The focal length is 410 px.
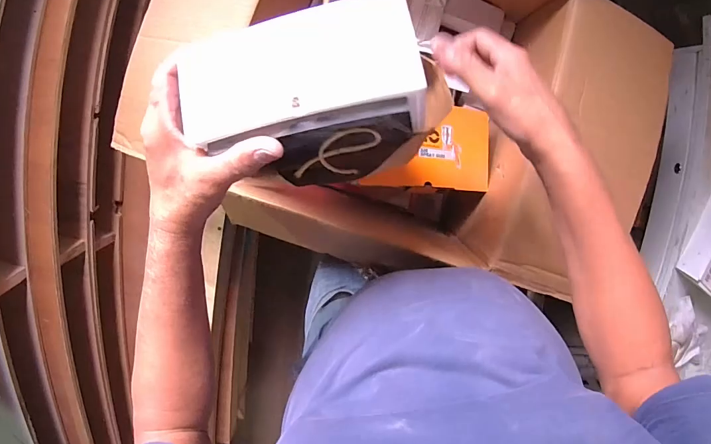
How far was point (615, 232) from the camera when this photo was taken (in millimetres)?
282

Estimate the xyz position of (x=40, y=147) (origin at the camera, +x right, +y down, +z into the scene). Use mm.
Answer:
(-456, -121, 457)

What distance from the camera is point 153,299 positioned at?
31.1cm

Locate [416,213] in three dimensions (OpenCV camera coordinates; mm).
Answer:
(113, -17, 754)

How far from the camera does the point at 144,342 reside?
0.324m

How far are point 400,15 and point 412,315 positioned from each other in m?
0.233

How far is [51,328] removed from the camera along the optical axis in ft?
1.725

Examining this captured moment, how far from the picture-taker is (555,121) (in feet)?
0.923

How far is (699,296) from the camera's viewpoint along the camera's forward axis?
0.656m

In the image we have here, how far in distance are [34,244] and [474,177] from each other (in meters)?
0.693

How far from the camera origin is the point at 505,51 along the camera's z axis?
0.306 meters

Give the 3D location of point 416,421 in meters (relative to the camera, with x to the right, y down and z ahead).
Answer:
(0.041, 0.131, 0.243)

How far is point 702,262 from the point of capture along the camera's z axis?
55.9 cm

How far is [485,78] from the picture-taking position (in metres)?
0.286
